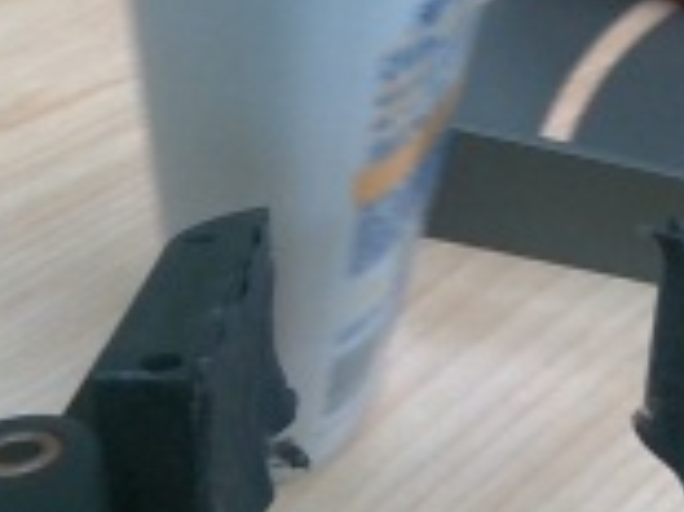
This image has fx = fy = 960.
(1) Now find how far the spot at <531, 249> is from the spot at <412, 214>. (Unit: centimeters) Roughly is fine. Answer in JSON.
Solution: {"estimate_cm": 10}
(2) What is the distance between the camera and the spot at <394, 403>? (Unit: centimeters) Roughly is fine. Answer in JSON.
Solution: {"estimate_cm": 21}
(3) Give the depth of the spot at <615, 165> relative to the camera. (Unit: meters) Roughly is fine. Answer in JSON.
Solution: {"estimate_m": 0.20}
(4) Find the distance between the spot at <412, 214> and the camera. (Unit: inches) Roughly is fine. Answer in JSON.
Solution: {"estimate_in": 5}
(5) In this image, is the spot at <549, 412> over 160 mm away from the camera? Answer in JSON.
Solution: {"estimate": true}
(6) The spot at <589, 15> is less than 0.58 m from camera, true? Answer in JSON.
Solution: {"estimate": true}
